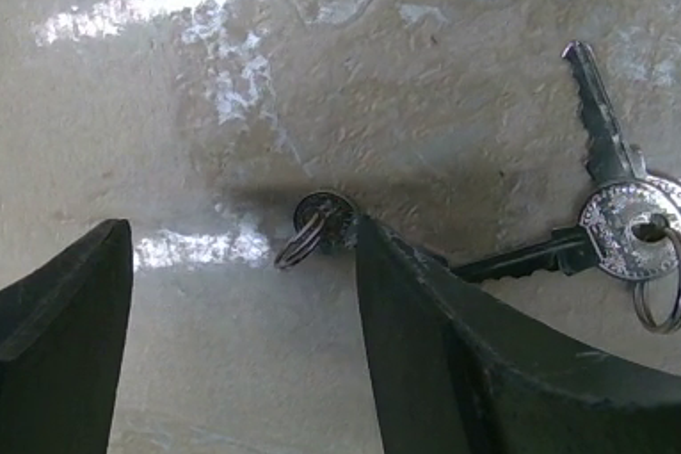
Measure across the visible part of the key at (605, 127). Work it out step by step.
True size ≈ 2.7 cm
Opposite edges: (584, 44), (619, 180)
Size in the image = √((619 - 584)² + (180 - 44)²) = 140 px
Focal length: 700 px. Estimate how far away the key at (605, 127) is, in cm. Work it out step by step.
Depth = focal length · true size / size in the image = 700 · 2.7 / 140 = 13.5 cm
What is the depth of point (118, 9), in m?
0.165
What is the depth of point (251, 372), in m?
0.175
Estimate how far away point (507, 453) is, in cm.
6.3
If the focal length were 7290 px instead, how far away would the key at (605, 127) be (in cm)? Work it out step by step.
Depth = focal length · true size / size in the image = 7290 · 2.7 / 140 = 140.6 cm
